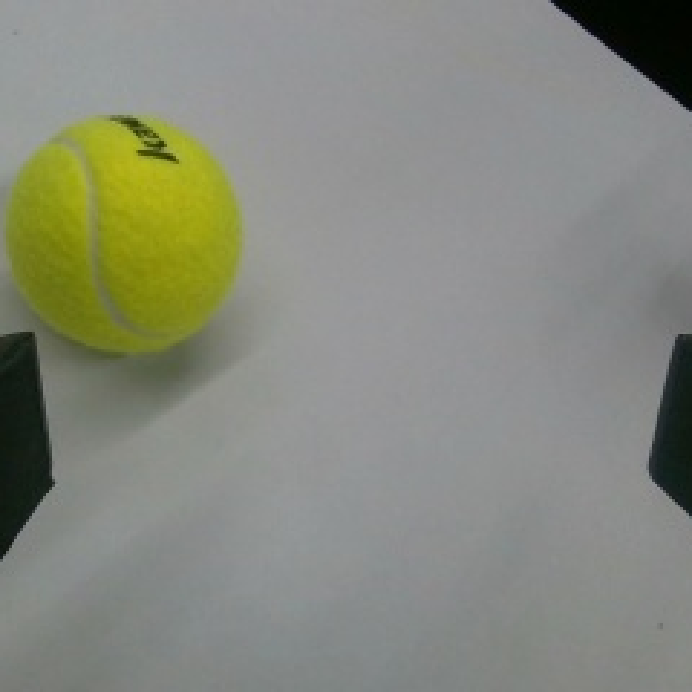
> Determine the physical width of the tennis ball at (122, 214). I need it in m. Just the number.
0.06
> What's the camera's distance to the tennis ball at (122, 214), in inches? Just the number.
6
